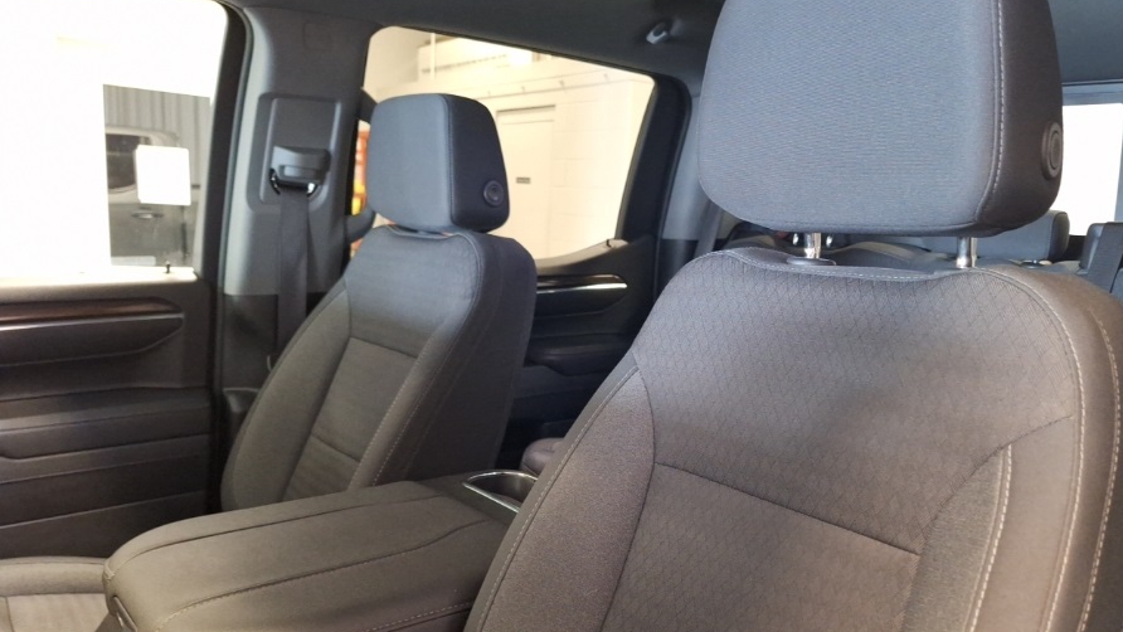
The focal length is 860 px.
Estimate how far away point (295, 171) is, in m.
1.407
